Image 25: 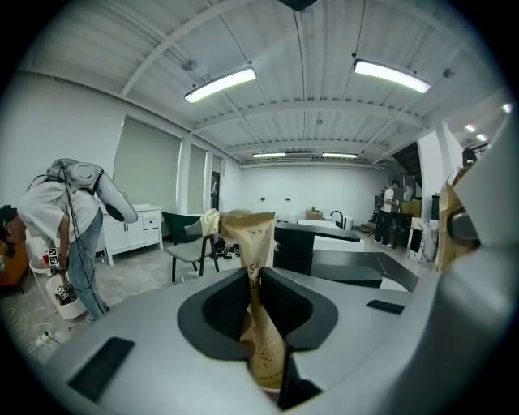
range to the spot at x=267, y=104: 1.99m
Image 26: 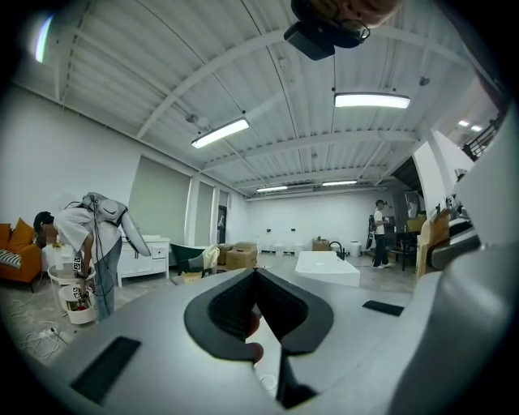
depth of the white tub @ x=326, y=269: 1.39m
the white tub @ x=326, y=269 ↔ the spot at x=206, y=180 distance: 3.92m
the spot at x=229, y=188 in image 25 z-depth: 4.78m
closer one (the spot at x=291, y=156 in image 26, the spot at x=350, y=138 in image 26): the spot at x=350, y=138 in image 26
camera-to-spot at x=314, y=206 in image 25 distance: 4.62m
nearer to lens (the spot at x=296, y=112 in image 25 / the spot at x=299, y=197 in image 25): the spot at x=296, y=112 in image 25
